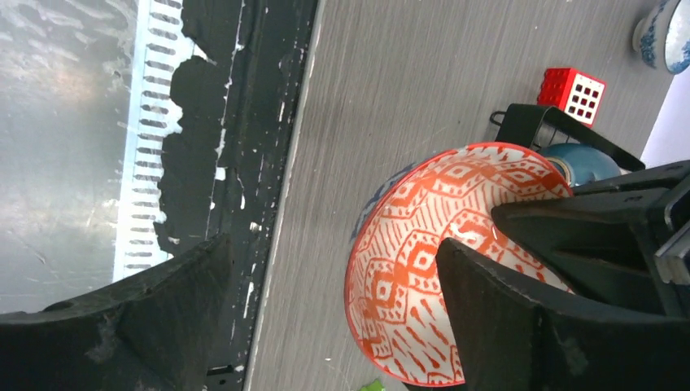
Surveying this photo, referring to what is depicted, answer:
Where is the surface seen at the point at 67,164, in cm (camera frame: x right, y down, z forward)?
(-19.9, -2.6, 25.3)

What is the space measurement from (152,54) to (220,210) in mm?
134

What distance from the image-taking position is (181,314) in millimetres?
101

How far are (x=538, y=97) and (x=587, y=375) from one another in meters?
0.50

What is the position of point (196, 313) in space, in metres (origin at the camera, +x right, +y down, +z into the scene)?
(-0.046, 0.036, 0.111)

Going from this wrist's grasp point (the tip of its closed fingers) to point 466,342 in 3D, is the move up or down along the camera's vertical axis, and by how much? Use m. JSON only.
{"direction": "down", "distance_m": 0.029}

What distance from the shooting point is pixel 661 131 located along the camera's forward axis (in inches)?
26.20

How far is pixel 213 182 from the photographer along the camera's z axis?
1.002ft

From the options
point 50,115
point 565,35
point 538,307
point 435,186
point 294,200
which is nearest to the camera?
point 538,307

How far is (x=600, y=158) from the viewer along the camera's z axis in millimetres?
399

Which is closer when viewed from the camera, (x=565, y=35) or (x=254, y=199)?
(x=254, y=199)

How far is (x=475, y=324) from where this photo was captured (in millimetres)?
107

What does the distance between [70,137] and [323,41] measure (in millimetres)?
214

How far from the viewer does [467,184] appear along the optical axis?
185 millimetres

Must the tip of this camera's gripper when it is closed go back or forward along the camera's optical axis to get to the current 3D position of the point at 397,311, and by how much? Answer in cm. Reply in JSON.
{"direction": "forward", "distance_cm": 4.4}

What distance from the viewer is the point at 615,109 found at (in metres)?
0.58

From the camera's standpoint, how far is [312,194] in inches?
14.12

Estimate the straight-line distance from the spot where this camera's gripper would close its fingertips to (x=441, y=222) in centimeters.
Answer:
7.7

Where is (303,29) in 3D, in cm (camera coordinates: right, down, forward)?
(-3.2, -14.8, 30.5)

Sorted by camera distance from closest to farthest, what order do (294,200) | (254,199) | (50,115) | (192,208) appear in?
(50,115)
(192,208)
(254,199)
(294,200)

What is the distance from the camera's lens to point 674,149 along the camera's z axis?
0.65m

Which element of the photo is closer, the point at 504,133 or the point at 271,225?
the point at 271,225

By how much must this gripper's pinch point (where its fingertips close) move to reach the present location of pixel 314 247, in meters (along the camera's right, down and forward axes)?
(-0.025, 0.033, 0.230)

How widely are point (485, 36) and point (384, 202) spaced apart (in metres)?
0.33

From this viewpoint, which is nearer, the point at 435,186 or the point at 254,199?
the point at 435,186

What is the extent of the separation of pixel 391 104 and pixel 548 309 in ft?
1.07

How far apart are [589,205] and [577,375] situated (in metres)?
0.10
